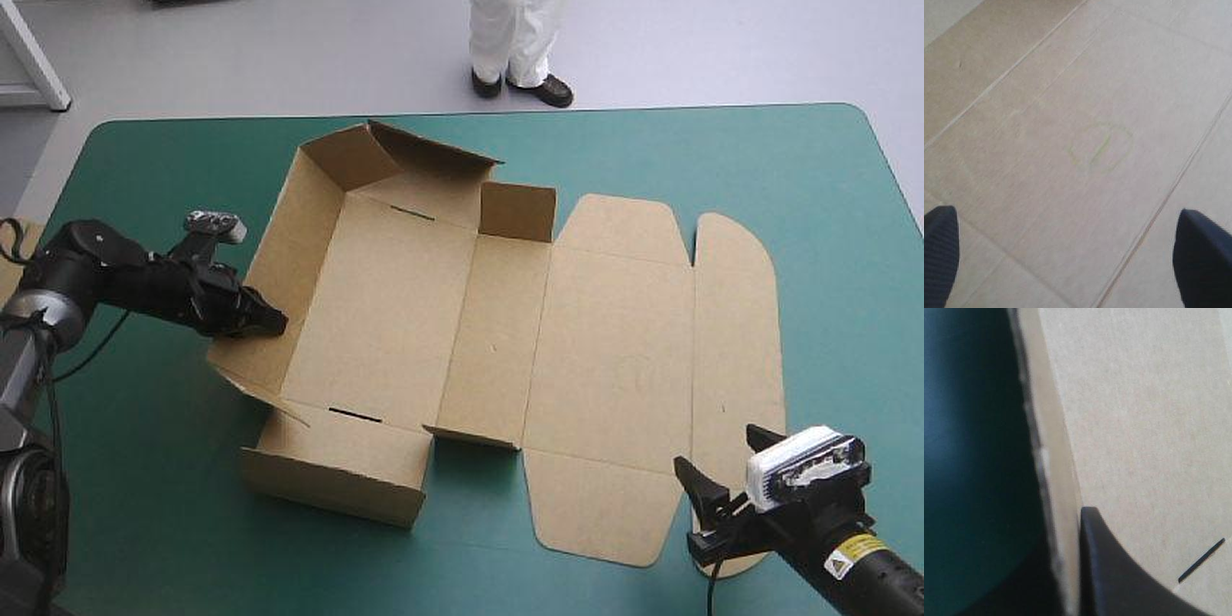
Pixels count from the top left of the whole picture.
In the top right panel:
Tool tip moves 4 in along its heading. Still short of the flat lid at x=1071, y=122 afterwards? yes
